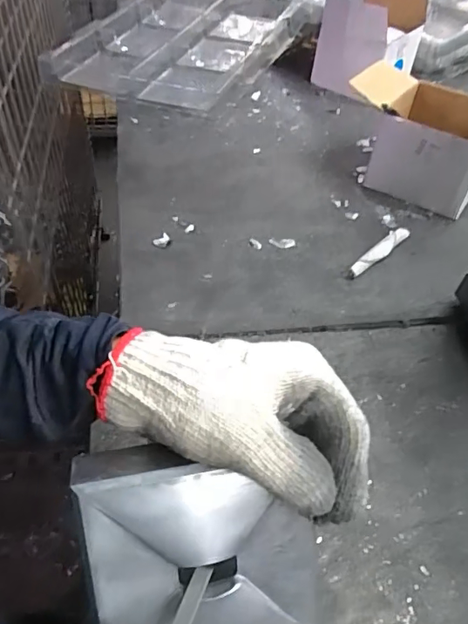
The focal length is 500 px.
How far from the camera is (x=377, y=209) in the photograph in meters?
0.66

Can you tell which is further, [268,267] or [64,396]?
[268,267]

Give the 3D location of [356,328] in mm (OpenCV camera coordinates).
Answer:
(123, 18, 509)

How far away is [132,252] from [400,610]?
1.402 ft

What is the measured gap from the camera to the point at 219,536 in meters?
0.26

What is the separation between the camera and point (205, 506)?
0.850 ft

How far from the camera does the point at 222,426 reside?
0.25 meters

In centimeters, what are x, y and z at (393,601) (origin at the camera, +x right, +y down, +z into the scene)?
(10.9, 19.8, 33.3)

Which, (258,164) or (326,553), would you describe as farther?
(258,164)

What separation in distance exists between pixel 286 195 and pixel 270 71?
0.40 m

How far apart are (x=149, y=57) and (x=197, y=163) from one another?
0.33 meters

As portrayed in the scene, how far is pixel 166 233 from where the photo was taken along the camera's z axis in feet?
1.96

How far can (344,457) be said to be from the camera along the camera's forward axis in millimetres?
263

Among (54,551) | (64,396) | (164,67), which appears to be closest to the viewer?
(64,396)

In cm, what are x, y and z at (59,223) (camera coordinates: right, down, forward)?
(-58.1, -29.2, 166.8)

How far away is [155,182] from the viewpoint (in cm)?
67.2

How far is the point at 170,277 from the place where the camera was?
0.55 m

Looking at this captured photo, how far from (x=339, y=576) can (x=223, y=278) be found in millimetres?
312

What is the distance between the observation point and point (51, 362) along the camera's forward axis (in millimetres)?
285

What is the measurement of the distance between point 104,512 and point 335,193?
1.784 feet

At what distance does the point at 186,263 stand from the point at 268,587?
1.179 feet

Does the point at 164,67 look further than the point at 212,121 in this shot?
Yes

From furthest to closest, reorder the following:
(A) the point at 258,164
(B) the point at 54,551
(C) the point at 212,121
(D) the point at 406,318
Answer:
1. (B) the point at 54,551
2. (C) the point at 212,121
3. (A) the point at 258,164
4. (D) the point at 406,318
